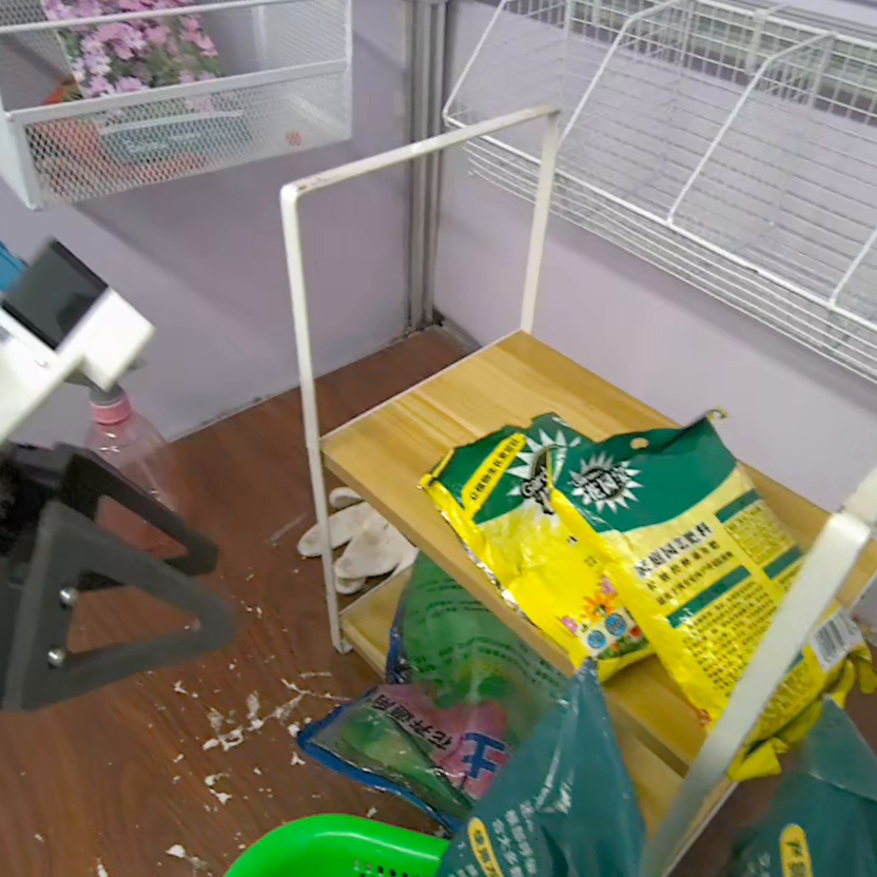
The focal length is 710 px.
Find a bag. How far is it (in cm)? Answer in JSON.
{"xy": [488, 485], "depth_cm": 37.0}
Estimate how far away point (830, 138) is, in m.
0.519
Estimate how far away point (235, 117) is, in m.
0.524
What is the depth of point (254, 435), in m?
0.780
